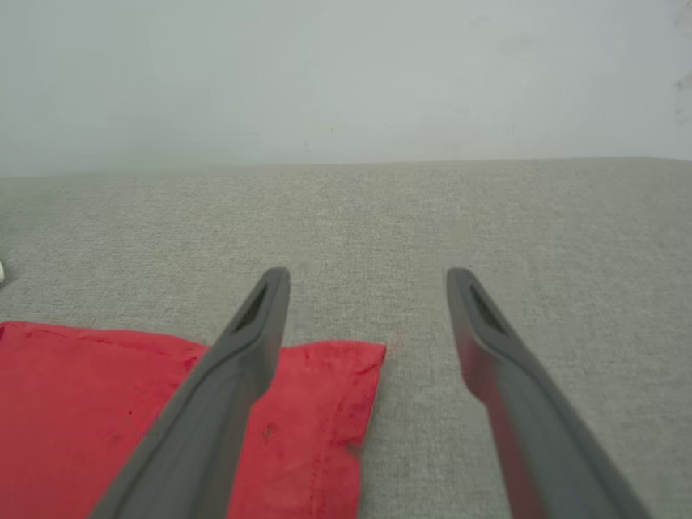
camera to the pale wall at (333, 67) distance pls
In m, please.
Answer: 0.468
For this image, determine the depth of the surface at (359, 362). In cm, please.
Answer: 18.7
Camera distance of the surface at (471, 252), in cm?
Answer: 25.6
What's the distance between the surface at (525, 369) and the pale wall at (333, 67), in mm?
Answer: 470
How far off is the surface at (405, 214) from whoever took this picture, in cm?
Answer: 29.5
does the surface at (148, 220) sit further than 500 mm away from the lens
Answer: no
